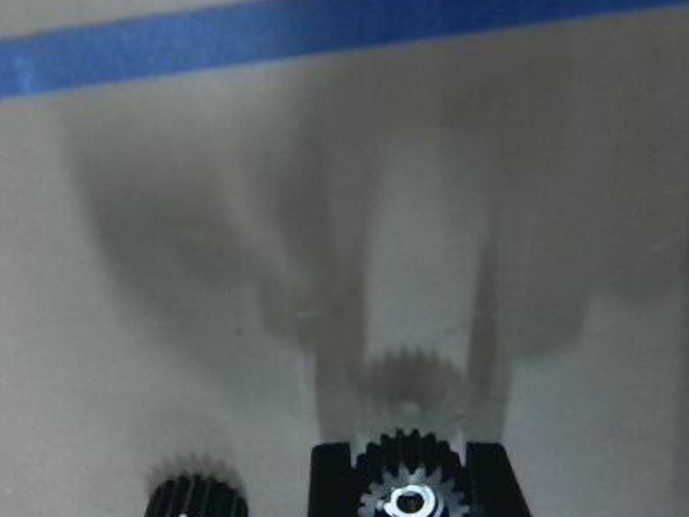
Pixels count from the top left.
the spot at pixel column 675, row 148 depth: 5.2 inches
the spot at pixel column 21, row 249 depth: 5.8 inches
the spot at pixel column 46, row 198 depth: 5.6 inches
the spot at pixel column 88, row 461 depth: 6.8 inches
the spot at pixel column 230, row 49 depth: 5.0 inches
the spot at pixel column 432, row 216 depth: 5.5 inches
